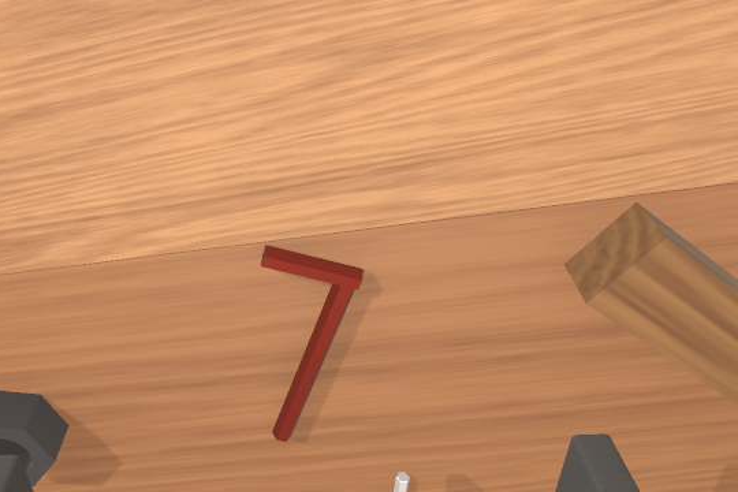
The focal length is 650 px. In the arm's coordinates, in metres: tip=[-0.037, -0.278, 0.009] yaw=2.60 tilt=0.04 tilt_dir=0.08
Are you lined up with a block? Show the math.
Block: pixel (663, 295)
Going straight down, the gripper lands at: (301, 208)
Gap right in the picture ≈ 0.105 m
Gap up in the picture ≈ -0.020 m
Picture right, in the arm's axes = (cos(yaw), sin(yaw)) = (cos(2.60), sin(2.60)) = (-0.857, 0.516)
Picture up, in the arm's axes = (-sin(yaw), cos(yaw)) = (-0.516, -0.857)
Move = gap right · picture right + gap up · picture up = 0.105 · (-0.857, 0.516) + (-0.020) · (-0.516, -0.857) = (-0.080, 0.071) m
New position = tip + move = (-0.037, -0.278) + (-0.080, 0.071) = (-0.117, -0.207) m
Length of the move = √((-0.080)² + 0.071²) = 0.107 m
Lined up (within 0.02 m)? 0.107 ≥ 0.02, so no
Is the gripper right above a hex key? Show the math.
Hex key: pixel (323, 328)
Going straight down, the gripper lands at: (301, 208)
Gap right in the picture ≈ 0.006 m
Gap up in the picture ≈ -0.042 m
Picture right, in the arm's axes = (cos(yaw), sin(yaw)) = (cos(2.60), sin(2.60)) = (-0.857, 0.516)
Picture up, in the arm's axes = (-sin(yaw), cos(yaw)) = (-0.516, -0.857)
Move = gap right · picture right + gap up · picture up = 0.006 · (-0.857, 0.516) + (-0.042) · (-0.516, -0.857) = (0.017, 0.039) m
New position = tip + move = (-0.037, -0.278) + (0.017, 0.039) = (-0.020, -0.239) m
Length of the move = √(0.017² + 0.039²) = 0.043 m
Lined up (within 0.02 m)? 0.043 ≥ 0.02, so no
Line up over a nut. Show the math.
Nut: pixel (14, 424)
Going straight down, the gripper lands at: (301, 208)
Gap right in the picture ≈ -0.102 m
Gap up in the picture ≈ -0.078 m
Picture right, in the arm's axes = (cos(yaw), sin(yaw)) = (cos(2.60), sin(2.60)) = (-0.857, 0.516)
Picture up, in the arm's axes = (-sin(yaw), cos(yaw)) = (-0.516, -0.857)
Move = gap right · picture right + gap up · picture up = -0.102 · (-0.857, 0.516) + (-0.078) · (-0.516, -0.857) = (0.128, 0.014) m
New position = tip + move = (-0.037, -0.278) + (0.128, 0.014) = (0.091, -0.264) m
Length of the move = √(0.128² + 0.014²) = 0.129 m
Already lined up (within 0.02 m)? 0.129 ≥ 0.02, so no
